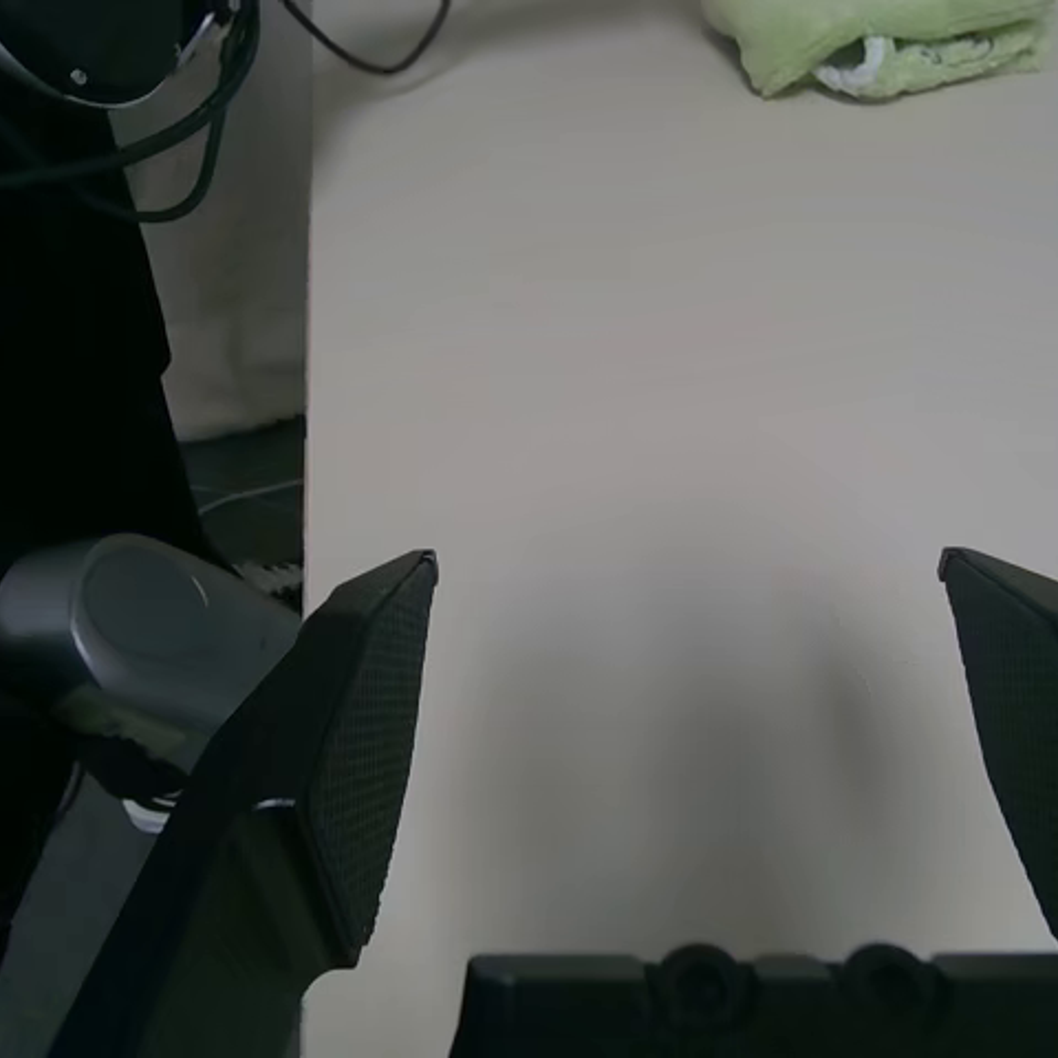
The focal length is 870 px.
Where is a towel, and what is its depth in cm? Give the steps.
Location: (873, 49)
Edge pixels: (741, 49), (1043, 49)
Apparent size = 1043 - 741 = 302 px
Actual size ~ 13.8 cm
Distance = focal length * actual size / apparent size = 870 * 13.8 / 302 = 39.8 cm
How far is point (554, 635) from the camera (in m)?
0.23
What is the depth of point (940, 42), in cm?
37.5
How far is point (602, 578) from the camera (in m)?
0.23
